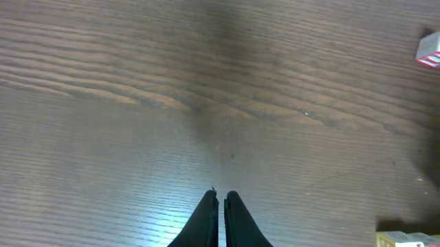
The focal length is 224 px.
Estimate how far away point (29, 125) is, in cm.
24.7
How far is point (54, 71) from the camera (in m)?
0.254
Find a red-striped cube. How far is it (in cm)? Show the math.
Position in the image: (429, 49)
Edges: (427, 35), (427, 65)
Size in pixels = 65 − 35 = 30 px
Physical size ≈ 3.7 cm
Distance from the camera = focal length × physical size ÷ size in pixels = 224 × 3.7 ÷ 30 = 27.6 cm
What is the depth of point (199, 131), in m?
0.260
